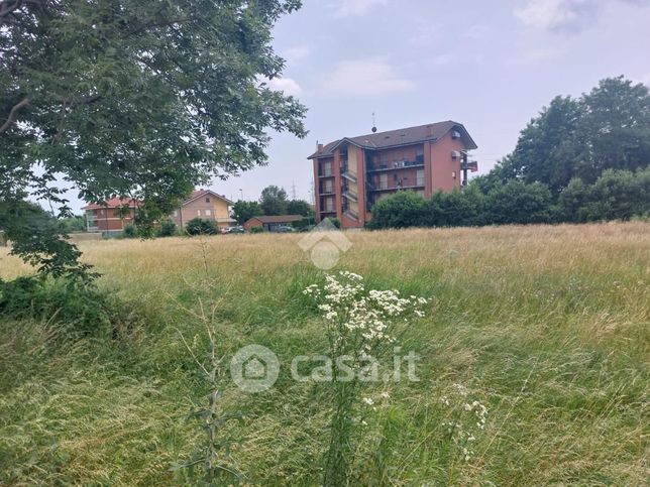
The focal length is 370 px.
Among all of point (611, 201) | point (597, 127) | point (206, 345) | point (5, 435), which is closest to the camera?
point (5, 435)

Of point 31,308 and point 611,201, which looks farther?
point 611,201

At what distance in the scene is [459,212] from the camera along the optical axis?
29.7m

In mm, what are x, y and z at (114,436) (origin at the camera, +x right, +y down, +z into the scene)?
(-1155, 1058, 2035)

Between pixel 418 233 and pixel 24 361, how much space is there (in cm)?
1499

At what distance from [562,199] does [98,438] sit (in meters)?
31.2

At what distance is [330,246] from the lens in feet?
35.0

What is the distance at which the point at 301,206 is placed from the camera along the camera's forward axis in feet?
168

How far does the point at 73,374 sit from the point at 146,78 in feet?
7.66

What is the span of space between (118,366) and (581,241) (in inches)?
369

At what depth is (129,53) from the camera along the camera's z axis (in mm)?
2982

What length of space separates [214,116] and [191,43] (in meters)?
0.63

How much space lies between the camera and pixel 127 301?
4.15 m

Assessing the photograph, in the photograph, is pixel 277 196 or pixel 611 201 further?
pixel 277 196

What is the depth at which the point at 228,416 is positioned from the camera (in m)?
1.40

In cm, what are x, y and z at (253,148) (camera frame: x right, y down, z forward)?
(-75, -100, 390)

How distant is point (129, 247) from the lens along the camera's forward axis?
13.2 m

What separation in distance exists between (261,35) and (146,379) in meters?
3.20

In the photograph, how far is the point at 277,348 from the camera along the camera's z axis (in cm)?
327

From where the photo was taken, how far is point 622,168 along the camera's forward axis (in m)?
32.9

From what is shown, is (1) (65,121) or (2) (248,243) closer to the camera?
(1) (65,121)

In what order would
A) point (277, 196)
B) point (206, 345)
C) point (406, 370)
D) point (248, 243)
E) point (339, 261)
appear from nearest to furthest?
point (406, 370)
point (206, 345)
point (339, 261)
point (248, 243)
point (277, 196)

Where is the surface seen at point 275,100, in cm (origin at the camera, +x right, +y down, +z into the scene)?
(-50, -142, 368)
